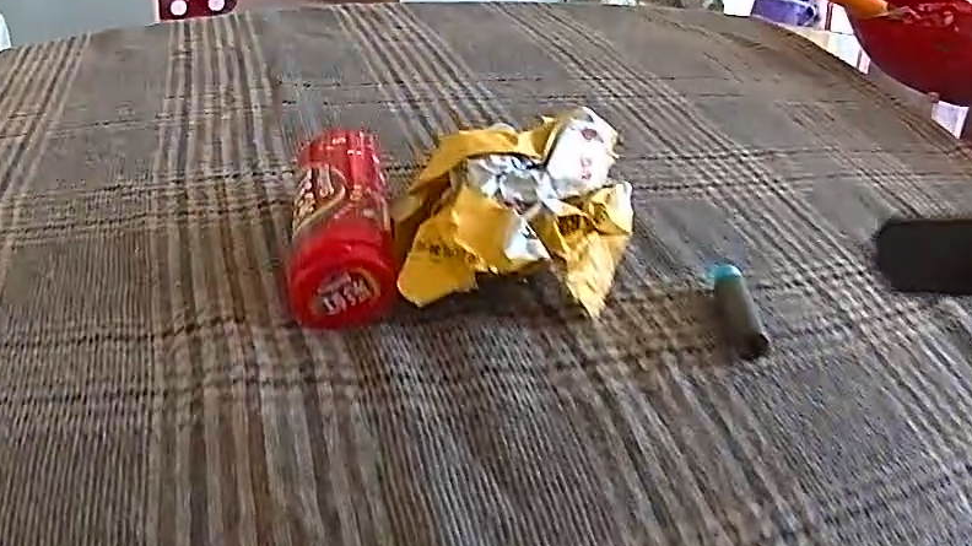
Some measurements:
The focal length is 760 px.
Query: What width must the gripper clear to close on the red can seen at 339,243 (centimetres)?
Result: Around 3.2 centimetres
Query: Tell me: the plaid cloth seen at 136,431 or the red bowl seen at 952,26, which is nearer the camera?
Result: The plaid cloth
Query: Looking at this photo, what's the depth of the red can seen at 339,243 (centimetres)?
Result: Around 23.3 centimetres
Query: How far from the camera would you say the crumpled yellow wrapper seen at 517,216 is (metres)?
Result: Around 0.226 metres
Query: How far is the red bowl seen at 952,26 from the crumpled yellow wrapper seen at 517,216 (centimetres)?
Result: Around 51.6 centimetres
